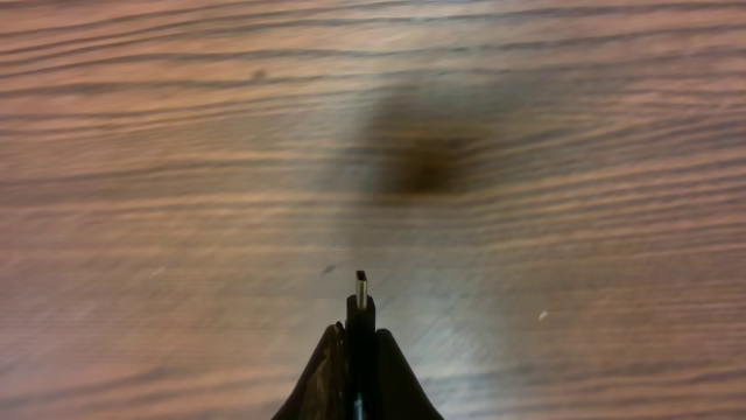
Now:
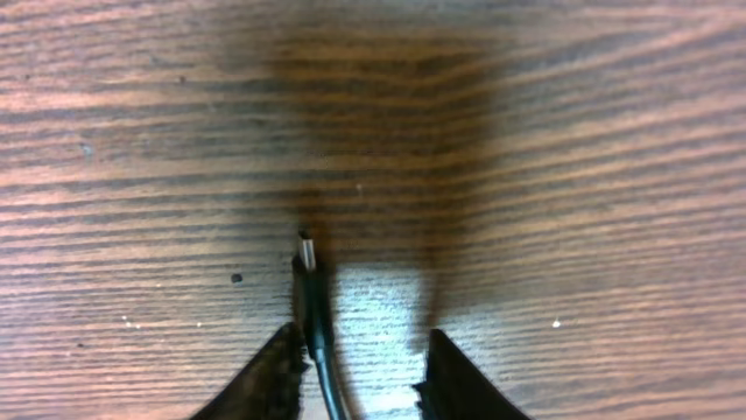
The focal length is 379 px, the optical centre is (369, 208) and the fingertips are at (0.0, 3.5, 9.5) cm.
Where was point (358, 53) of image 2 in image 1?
[412, 135]
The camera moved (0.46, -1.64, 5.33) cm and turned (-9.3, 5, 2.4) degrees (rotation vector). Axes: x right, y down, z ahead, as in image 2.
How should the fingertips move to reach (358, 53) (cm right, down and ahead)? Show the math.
Match in image 1: (412, 135)
Lens distortion: small
Corrected for the turn = (412, 135) rotated by (9.3, -5, -2.4) degrees = (375, 68)
Parallax in x = 375 - 358 = 17 px
Pixels from centre = 375 - 369 = 6 px
Depth = (focal length * move right - pixels from centre * move ahead) / parallax = (379 * 0.46 - 6 * 5.33) / 17 = (174.34 - 31.98) / 17 = 142.36 / 17 = 8.4 cm
Right of the camera = (x - centre x) * depth / focal length = (358 - 369) * 8.4 / 379 = -0.2 cm
Down from the camera = (y - centre y) * depth / focal length = (53 - 208) * 8.4 / 379 = -3.4 cm
From the fingertips = (right, down, depth) - fingertips = (-0.2, -3.4, 8.4) - (0.0, 3.5, 9.5) = (-0.2, -6.9, -1.1) cm
Is that point where the fingertips would close? no
